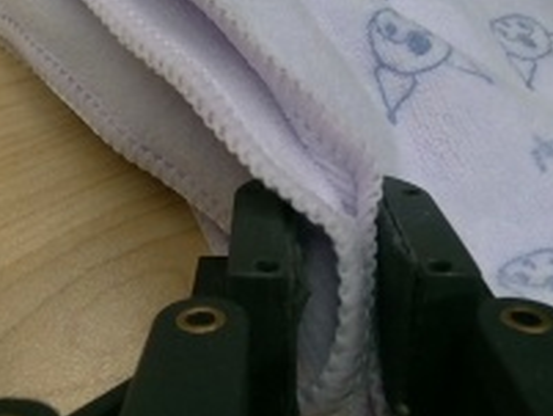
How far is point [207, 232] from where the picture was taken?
11.4 cm or so.
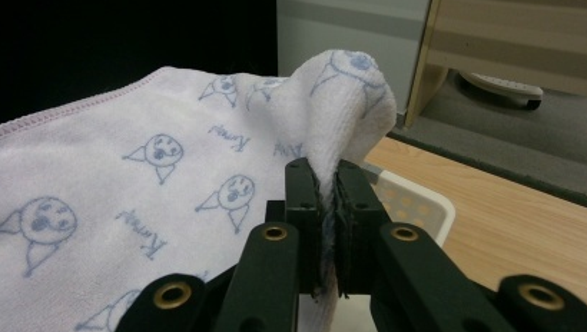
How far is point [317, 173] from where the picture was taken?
9.9 cm or so.
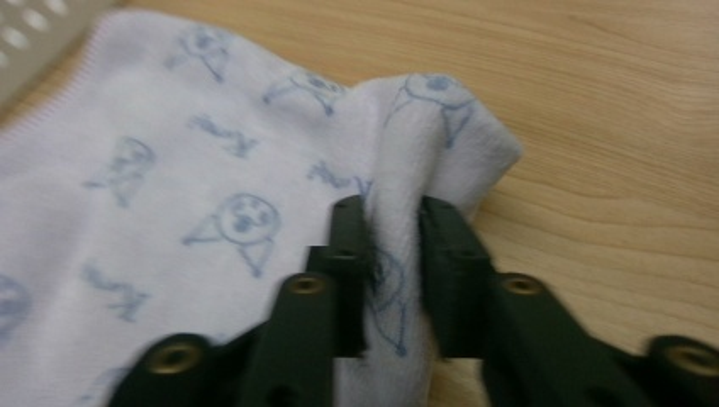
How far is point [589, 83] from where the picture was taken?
15.4 cm or so.
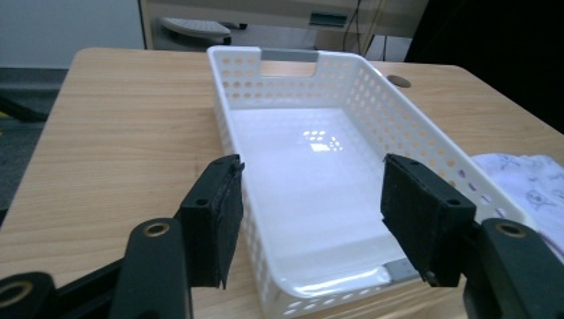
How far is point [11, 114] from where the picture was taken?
98.6 cm or so.
